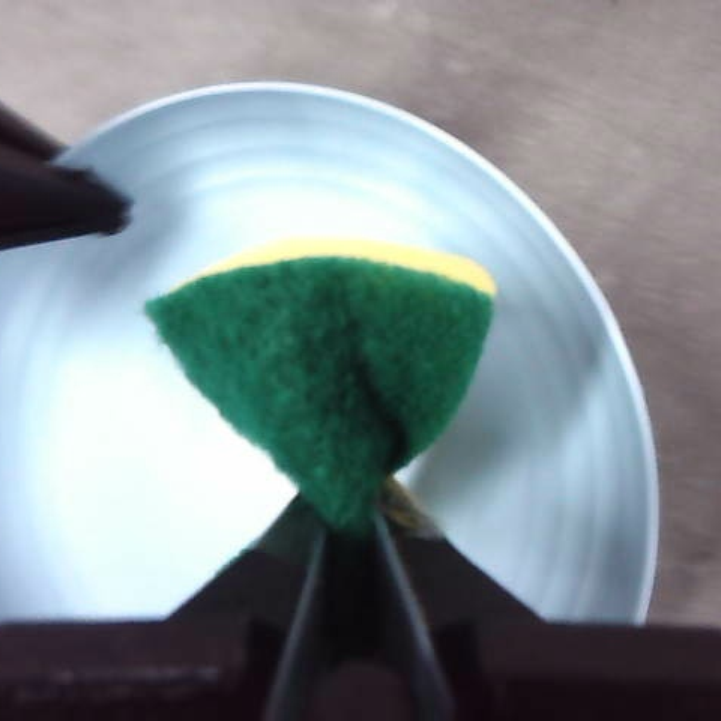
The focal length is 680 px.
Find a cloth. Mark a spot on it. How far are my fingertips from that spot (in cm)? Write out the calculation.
Where the fingertips would meet: at (349, 489), depth ~ 13.4 cm
Cloth: at (331, 368), depth ~ 10.8 cm
Forward = object depth - fingertip depth = 10.8 - 13.4 = -2.6 cm
Right of the fingertips ~ -0.3 cm
Down from the fingertips ~ -2.4 cm
Distance = sqrt(forward**2 + right**2 + down**2) = sqrt((-2.6)**2 + (-0.3)**2 + (-2.4)**2) = 3.6 cm
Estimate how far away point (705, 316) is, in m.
0.297
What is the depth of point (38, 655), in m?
0.054
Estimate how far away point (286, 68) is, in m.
0.414
